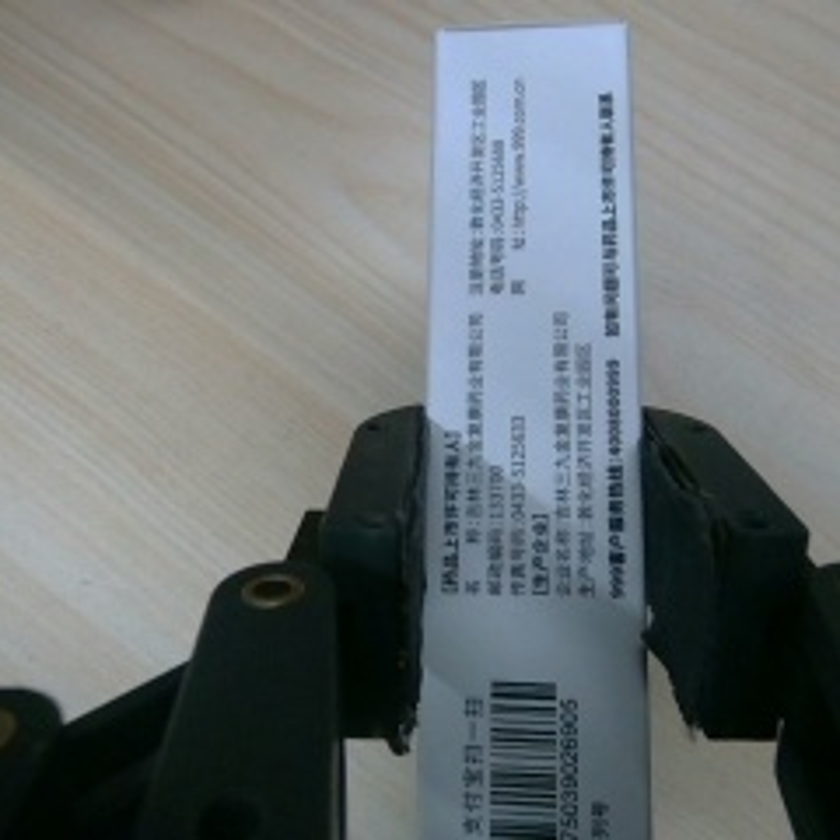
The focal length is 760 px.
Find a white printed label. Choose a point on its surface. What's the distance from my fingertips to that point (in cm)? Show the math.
Where the fingertips would meet: pixel (524, 463), depth ≈ 11.2 cm
White printed label: pixel (533, 757), depth ≈ 8.0 cm
Forward = object depth - fingertip depth = 8.0 - 11.2 = -3.2 cm
Right of the fingertips ≈ -0.1 cm
Down from the fingertips ≈ 2.9 cm
Distance = √(forward² + right² + down²) = √((-3.2)² + (-0.1)² + 2.9²) = 4.3 cm
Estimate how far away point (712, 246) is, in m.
0.21
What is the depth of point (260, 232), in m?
0.21
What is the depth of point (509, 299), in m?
0.09
